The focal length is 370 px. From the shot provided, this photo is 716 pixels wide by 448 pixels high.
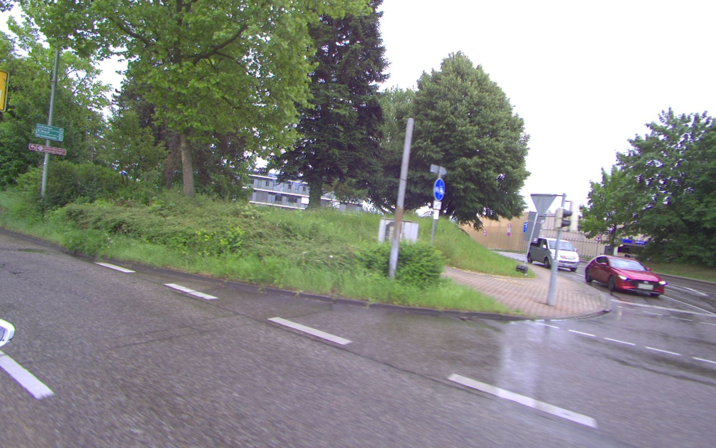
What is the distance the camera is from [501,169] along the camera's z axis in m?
26.4

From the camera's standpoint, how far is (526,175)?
29.9 m

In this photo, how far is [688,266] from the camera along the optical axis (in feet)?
102

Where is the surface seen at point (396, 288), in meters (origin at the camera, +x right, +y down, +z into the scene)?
(0.83, 1.16, 8.19)

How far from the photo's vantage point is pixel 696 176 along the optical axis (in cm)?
2946

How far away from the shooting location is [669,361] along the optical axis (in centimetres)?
634

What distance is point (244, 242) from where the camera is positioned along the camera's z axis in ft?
31.2

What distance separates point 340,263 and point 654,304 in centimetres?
1203

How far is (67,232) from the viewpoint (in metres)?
10.9

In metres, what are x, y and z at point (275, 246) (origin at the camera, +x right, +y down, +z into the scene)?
(-2.16, 0.32, 9.43)

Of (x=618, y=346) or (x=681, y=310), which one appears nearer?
(x=618, y=346)

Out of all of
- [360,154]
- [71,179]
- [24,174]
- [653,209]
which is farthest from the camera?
[653,209]

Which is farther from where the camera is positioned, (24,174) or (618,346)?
(24,174)

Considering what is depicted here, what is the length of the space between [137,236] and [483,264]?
13.5 meters

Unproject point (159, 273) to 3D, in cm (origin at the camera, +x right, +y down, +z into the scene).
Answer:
(-466, 88, 856)

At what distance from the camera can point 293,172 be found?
24382mm

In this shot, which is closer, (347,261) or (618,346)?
(618,346)

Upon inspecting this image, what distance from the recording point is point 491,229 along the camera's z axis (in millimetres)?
70050

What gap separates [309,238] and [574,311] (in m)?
7.74

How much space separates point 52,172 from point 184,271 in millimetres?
10640

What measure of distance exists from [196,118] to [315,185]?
13757 millimetres

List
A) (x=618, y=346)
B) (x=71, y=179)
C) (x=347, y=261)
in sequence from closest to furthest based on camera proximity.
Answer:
(x=618, y=346)
(x=347, y=261)
(x=71, y=179)

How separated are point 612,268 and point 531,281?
4618 mm
